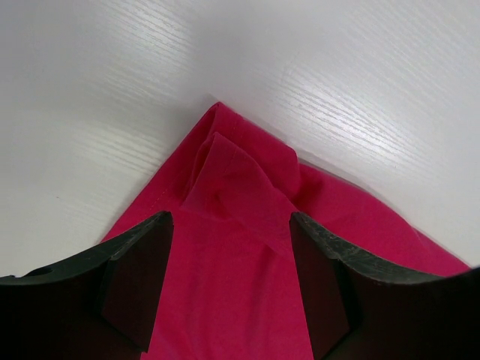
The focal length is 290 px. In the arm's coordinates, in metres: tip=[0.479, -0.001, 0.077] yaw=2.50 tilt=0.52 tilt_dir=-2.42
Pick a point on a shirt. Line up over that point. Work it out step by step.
Shirt: at (236, 180)
Going straight down, the gripper lands at: (224, 181)
Gap right in the image ≈ 0.009 m
Gap up in the image ≈ 0.000 m
Image right, in the arm's axes = (cos(yaw), sin(yaw)) = (cos(2.50), sin(2.50)) = (-0.801, 0.598)
Image up, in the arm's axes = (-sin(yaw), cos(yaw)) = (-0.598, -0.801)
Move = gap right × image right + gap up × image up = 0.009 × (-0.801, 0.598) + 0.000 × (-0.598, -0.801) = (-0.007, 0.005) m
New position = tip + move = (0.479, -0.001) + (-0.007, 0.005) = (0.472, 0.004) m
Length of the move = √((-0.007)² + 0.005²) = 0.009 m
Lined up already (within 0.02 m)? 0.009 < 0.02, so yes
